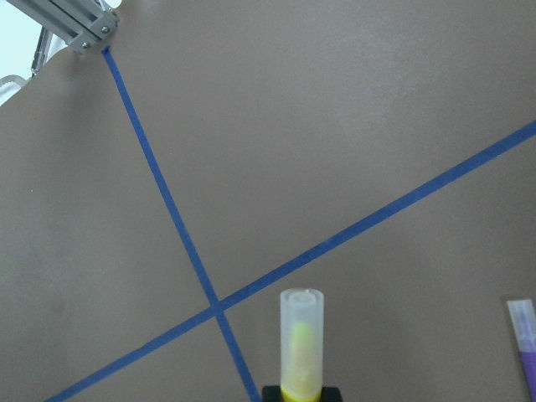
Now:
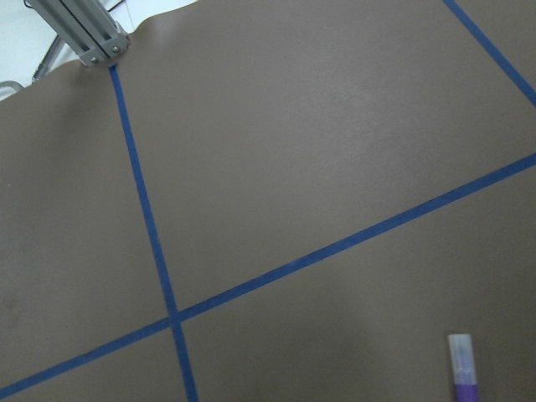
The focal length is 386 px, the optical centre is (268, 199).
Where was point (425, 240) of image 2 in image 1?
[467, 203]
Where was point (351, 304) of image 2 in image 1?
[393, 278]
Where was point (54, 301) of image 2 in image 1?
[99, 301]
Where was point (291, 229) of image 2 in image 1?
[320, 206]
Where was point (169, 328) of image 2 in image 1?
[214, 318]
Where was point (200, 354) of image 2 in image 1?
[248, 340]
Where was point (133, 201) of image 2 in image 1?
[155, 194]
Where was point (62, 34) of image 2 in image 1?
[46, 24]
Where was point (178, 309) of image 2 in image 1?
[219, 298]
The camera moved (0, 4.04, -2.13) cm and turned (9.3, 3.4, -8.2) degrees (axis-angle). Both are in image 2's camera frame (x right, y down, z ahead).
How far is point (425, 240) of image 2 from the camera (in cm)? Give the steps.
In image 1: (467, 203)
Lens distortion: small
With the camera's turn undone = (467, 203) rotated by (-9.3, -3.4, 8.2) degrees = (436, 292)
Disparity in y = 292 - 240 = 52 px
Pixels from centre = 292 - 199 = 93 px
Depth = (focal length · move down - pixels from centre · move ahead) / disparity = (386 · 4.04 - 93 · (-2.13)) / 52 = (1559.44 - (-198.09)) / 52 = 1757.53 / 52 = 33.8 cm
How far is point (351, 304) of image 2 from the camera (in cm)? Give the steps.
In image 1: (393, 278)
Lens distortion: small
With the camera's turn undone = (393, 278) rotated by (-9.3, -3.4, 8.2) degrees = (356, 360)
Disparity in y = 360 - 304 = 56 px
Pixels from centre = 360 - 199 = 161 px
Depth = (focal length · move down - pixels from centre · move ahead) / disparity = (386 · 4.04 - 161 · (-2.13)) / 56 = (1559.44 - (-342.93)) / 56 = 1902.37 / 56 = 34.0 cm
